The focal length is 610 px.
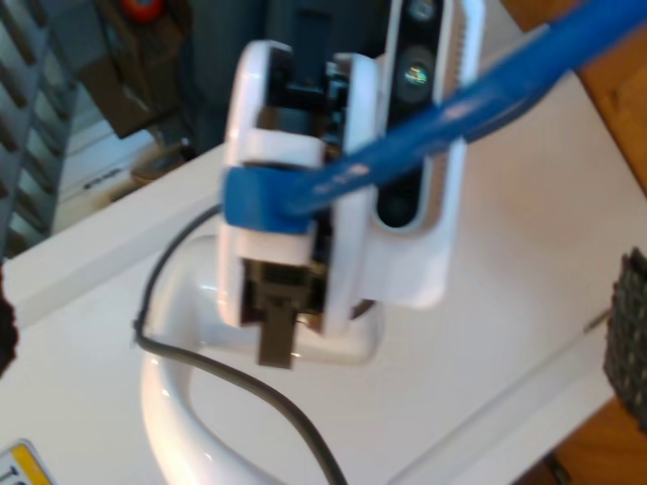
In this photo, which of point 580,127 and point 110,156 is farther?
point 110,156

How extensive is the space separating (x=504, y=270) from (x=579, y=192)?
0.352 metres

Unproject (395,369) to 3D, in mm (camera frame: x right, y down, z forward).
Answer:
(179, 356, 1701)

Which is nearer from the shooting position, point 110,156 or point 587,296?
point 587,296

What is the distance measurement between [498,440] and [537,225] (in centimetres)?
63.0

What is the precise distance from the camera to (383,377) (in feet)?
5.548

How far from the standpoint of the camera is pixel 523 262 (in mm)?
1817

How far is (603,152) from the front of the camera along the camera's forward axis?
1.927 meters

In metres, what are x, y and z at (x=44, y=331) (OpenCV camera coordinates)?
(-0.753, 0.241, 1.634)

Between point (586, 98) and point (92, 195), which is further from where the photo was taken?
point (92, 195)

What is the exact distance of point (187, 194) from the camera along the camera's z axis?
5.657ft

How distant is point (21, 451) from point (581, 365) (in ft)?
4.985

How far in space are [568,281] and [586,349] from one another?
199mm

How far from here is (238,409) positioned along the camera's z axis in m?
1.576

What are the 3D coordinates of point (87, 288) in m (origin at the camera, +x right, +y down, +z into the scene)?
(-0.652, 0.129, 1.661)

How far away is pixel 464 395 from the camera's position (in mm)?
1710

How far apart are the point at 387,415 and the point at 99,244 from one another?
912 millimetres

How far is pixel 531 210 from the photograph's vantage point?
1857 millimetres

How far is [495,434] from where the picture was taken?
1.699m

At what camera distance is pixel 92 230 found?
5.557 feet

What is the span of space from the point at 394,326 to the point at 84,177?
7.079 feet
